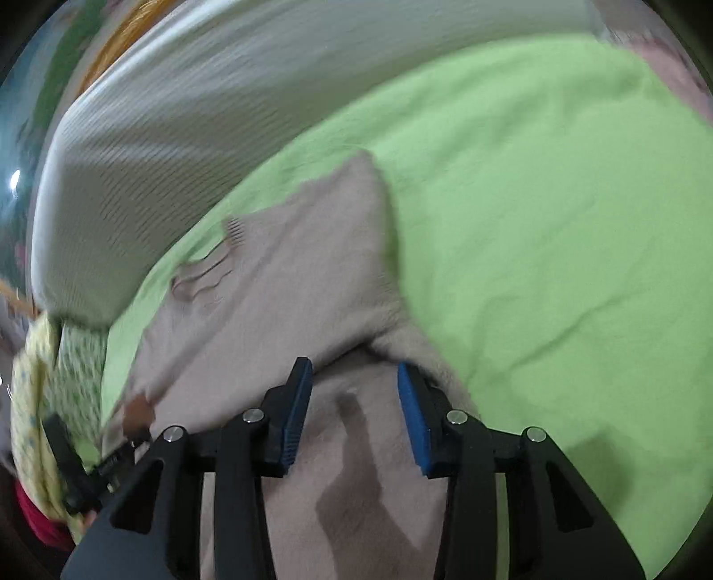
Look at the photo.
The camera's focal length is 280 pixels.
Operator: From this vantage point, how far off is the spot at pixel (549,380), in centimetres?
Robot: roughly 10.3 centimetres
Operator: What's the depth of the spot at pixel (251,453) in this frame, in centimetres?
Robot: roughly 6.5 centimetres
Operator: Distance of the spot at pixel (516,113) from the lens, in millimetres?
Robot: roughly 167 millimetres
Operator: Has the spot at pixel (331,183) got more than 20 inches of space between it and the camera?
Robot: no
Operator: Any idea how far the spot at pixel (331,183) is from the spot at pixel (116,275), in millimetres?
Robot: roughly 479 millimetres
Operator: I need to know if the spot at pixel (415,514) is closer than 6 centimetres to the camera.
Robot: no
